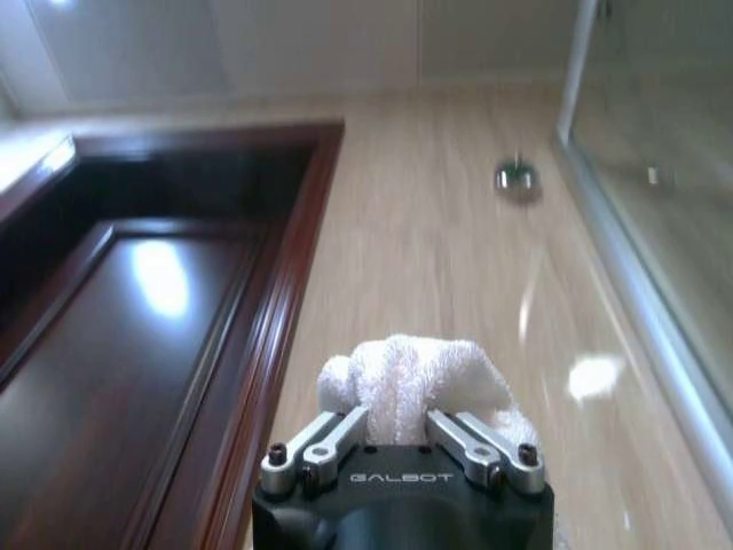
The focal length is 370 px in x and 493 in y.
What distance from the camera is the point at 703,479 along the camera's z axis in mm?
424

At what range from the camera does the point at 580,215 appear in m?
0.73

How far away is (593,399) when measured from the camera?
0.50m

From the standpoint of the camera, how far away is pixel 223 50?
1.21m

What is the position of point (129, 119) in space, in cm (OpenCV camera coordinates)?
(-82.6, -40.6, 127.3)

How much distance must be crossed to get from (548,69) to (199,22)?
1.09m

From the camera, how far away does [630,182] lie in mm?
667

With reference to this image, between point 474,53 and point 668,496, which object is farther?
point 474,53

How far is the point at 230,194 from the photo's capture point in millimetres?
1075

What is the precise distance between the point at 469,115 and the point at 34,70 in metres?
1.50

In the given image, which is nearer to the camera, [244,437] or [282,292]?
[244,437]

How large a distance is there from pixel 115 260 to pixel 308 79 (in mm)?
704

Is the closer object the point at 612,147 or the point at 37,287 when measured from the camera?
the point at 612,147

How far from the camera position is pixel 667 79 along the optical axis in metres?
0.60

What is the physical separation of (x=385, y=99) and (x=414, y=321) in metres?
0.73

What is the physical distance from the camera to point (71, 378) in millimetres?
745

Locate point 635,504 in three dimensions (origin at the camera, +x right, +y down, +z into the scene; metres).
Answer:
(0.297, 0.192, 0.415)
